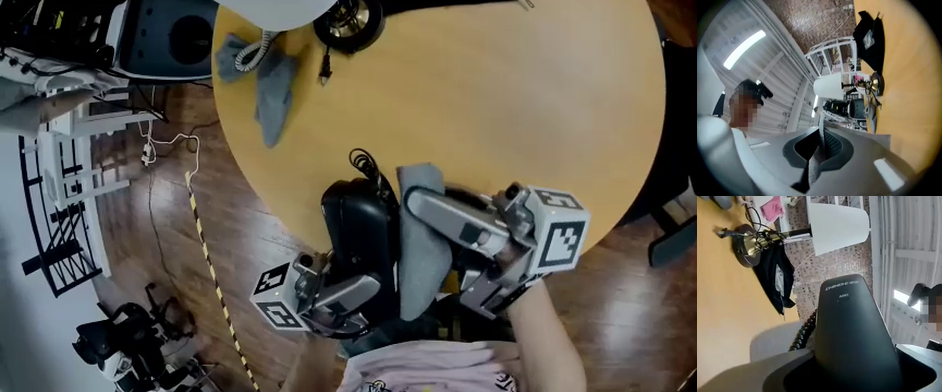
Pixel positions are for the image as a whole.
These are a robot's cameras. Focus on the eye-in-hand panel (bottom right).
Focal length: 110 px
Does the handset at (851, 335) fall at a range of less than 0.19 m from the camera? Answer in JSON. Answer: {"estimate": true}
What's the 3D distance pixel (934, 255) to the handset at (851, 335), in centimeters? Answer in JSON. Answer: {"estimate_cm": 201.6}
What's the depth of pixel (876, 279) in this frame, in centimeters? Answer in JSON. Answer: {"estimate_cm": 253.0}
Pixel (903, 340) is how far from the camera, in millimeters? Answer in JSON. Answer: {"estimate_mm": 2338}
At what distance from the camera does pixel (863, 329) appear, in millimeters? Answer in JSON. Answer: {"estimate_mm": 87}
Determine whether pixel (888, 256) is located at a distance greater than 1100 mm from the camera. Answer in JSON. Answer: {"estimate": true}
